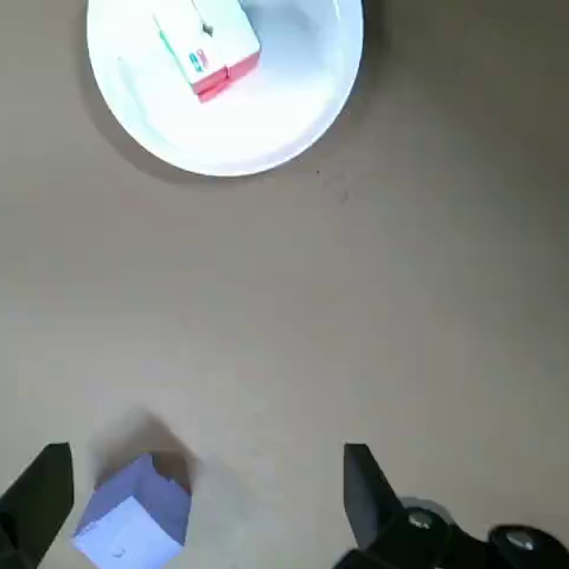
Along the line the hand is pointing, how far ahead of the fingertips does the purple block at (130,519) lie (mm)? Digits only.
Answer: 150
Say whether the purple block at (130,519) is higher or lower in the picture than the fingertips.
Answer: lower
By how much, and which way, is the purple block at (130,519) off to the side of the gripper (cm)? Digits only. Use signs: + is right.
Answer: -6.6
